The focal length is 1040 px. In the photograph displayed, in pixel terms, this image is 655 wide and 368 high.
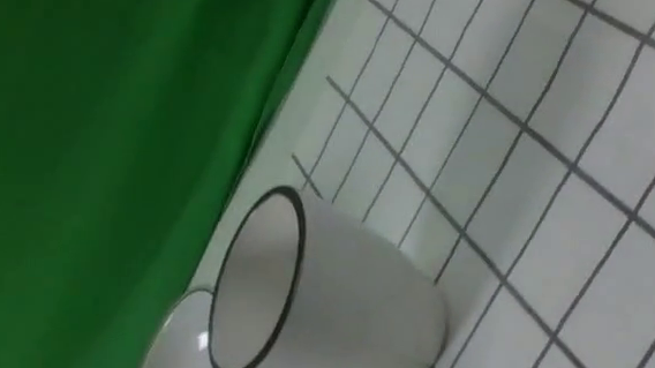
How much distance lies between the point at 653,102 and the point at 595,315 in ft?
0.24

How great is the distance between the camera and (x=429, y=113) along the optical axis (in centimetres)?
47.5

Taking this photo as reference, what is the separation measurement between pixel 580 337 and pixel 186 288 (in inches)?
15.17

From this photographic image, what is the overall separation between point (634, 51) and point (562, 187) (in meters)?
0.05

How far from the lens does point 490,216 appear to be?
0.40 metres

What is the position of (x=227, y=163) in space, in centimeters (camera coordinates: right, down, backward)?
(-6.1, -1.2, -65.0)

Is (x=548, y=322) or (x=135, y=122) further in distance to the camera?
(x=135, y=122)

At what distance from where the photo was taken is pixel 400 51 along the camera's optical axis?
20.62 inches

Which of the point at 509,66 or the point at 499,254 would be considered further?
the point at 509,66

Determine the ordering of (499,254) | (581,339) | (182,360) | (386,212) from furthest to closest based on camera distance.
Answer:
(182,360)
(386,212)
(499,254)
(581,339)

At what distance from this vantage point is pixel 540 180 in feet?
1.25

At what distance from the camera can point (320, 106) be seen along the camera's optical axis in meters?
0.59

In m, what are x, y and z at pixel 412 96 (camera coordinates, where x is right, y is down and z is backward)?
(0.040, -0.041, -0.495)

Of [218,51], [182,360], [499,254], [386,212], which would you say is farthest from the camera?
[218,51]

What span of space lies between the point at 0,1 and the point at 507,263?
340 millimetres

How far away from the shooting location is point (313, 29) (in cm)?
62.5

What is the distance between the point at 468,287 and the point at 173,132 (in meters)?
0.29

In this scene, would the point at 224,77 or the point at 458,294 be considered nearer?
the point at 458,294

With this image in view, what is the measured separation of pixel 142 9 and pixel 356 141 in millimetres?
155

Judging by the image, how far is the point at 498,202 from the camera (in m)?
0.40

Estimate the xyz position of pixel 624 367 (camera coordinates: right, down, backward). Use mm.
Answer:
(90, 55, -310)

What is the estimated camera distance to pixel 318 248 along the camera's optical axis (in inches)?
14.15

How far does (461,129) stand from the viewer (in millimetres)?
445
